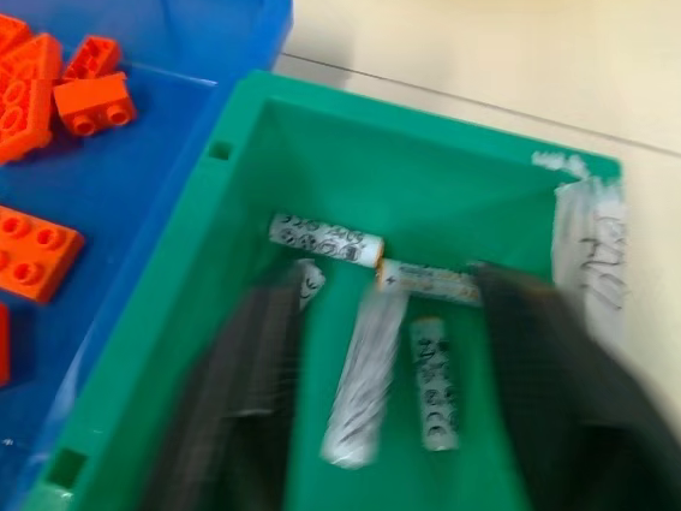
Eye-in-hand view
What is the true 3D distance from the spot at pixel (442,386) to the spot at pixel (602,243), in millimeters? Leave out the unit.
77
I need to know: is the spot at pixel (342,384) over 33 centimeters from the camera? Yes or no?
no
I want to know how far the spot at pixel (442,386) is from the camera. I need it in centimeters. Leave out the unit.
17.2
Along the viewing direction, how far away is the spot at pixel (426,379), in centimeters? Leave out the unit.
17.4
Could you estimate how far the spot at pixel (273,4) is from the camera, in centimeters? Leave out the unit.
18.9
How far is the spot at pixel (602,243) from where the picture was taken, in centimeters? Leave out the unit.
12.1
